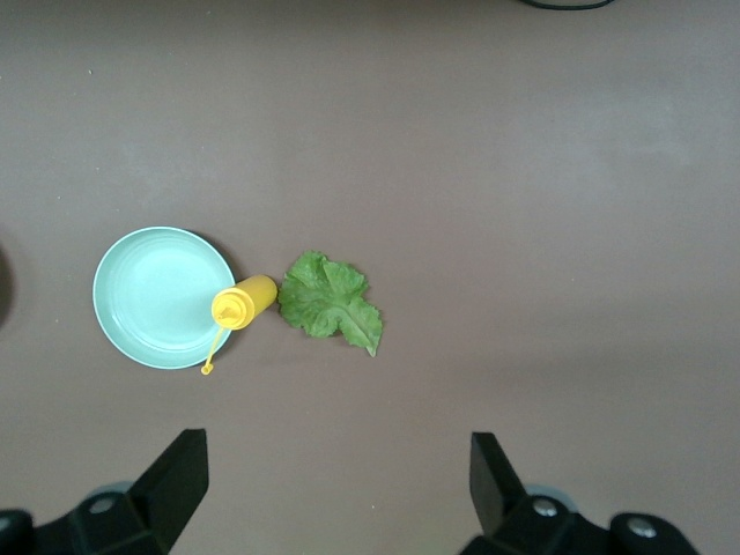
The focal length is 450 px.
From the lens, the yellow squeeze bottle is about 48.2 centimeters away.
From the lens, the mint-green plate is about 62.4 centimeters away.
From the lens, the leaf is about 62.5 centimeters away.
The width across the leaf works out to 14.2 centimeters.
